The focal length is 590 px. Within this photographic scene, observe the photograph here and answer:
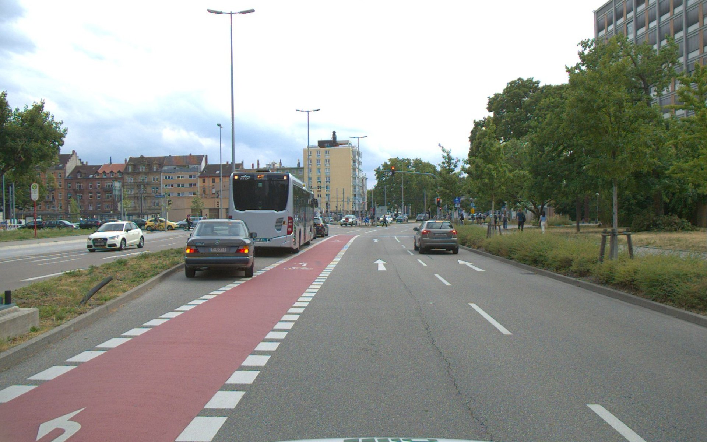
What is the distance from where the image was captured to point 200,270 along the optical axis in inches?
595

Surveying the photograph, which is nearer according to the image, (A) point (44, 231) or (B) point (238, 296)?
(B) point (238, 296)

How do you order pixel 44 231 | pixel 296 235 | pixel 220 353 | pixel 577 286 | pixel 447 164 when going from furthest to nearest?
pixel 44 231 → pixel 447 164 → pixel 296 235 → pixel 577 286 → pixel 220 353

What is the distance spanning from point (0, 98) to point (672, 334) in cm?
4639

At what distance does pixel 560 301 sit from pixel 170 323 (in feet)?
22.7

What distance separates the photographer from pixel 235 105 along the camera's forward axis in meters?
33.1

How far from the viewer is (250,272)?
15.1m

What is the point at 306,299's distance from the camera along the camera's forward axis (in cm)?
1131

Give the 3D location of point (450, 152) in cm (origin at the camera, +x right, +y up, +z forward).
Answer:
(647, 441, 4225)

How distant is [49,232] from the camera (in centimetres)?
4690

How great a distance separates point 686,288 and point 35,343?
376 inches

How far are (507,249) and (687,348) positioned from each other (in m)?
14.9

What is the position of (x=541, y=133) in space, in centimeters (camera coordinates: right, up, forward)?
(1170, 509, 3811)

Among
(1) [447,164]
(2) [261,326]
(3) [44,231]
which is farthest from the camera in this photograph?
(3) [44,231]

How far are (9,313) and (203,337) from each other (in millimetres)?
2323

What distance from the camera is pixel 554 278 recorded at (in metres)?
15.4

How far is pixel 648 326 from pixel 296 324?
5029 mm

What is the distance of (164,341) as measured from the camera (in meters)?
7.29

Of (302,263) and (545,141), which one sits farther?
(545,141)

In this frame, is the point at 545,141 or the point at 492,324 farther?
the point at 545,141

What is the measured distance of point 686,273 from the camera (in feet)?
33.9

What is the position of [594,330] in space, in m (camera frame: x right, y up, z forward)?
(3.28, -1.50, 8.29)

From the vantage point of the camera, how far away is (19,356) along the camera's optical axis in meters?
6.23
